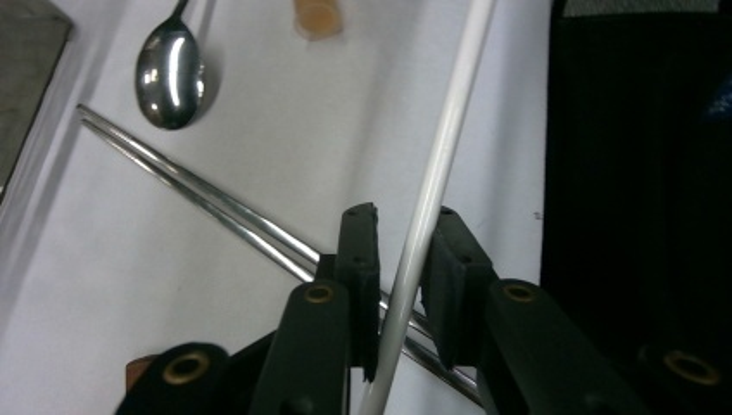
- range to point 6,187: 17.8 centimetres
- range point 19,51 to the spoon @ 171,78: 7.3 centimetres
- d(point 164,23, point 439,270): 17.6 centimetres
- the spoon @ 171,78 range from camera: 17.7 centimetres
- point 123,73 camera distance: 19.2 centimetres
